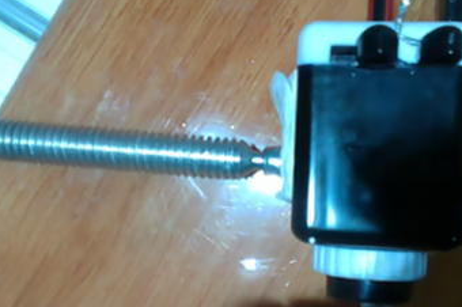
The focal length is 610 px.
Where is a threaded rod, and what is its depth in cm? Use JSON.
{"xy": [53, 143], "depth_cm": 22.1}
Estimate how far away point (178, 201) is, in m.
0.242
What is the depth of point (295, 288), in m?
0.238
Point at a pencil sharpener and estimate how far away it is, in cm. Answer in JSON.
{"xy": [378, 141], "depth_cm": 15.2}
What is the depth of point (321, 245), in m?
0.161
